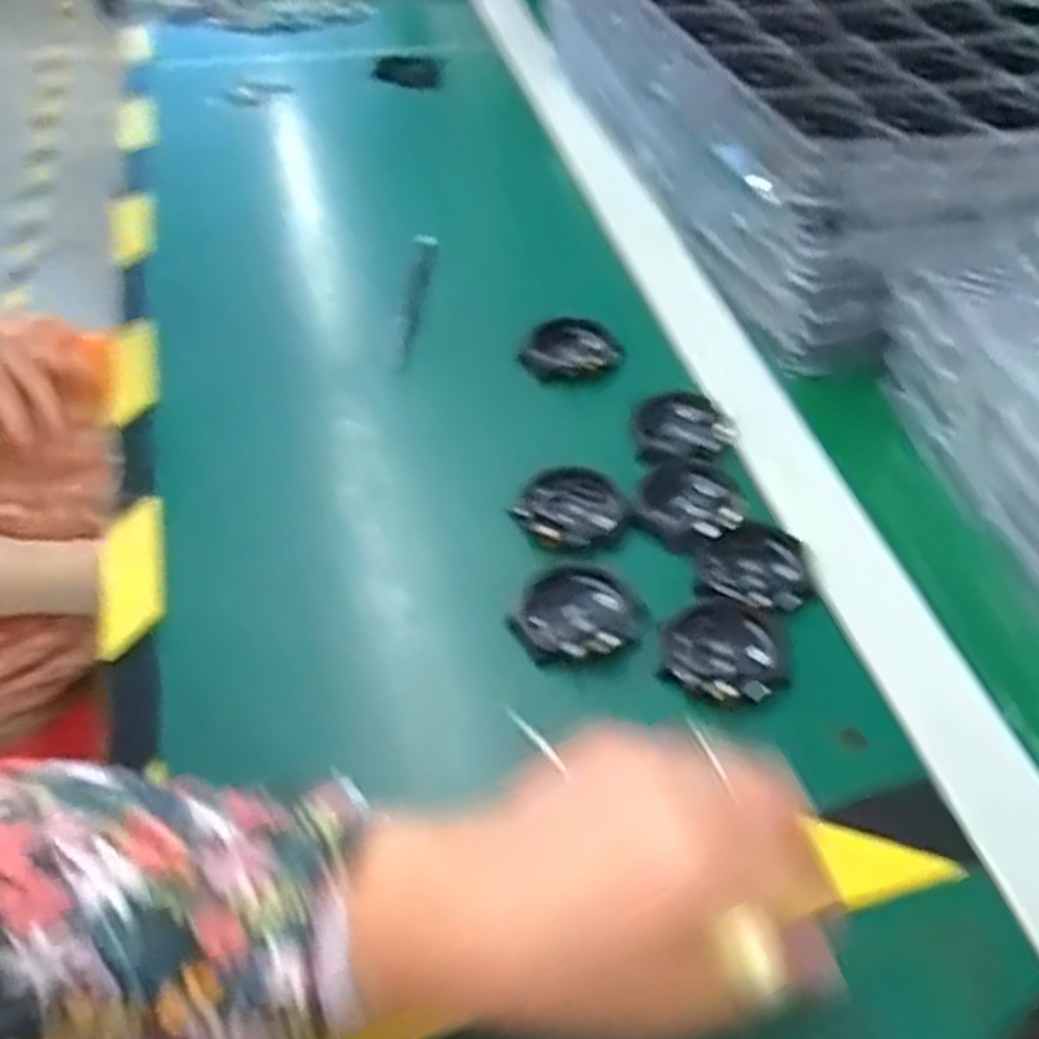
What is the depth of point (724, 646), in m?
0.426
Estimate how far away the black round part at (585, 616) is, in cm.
44.4
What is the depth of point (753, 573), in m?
0.460
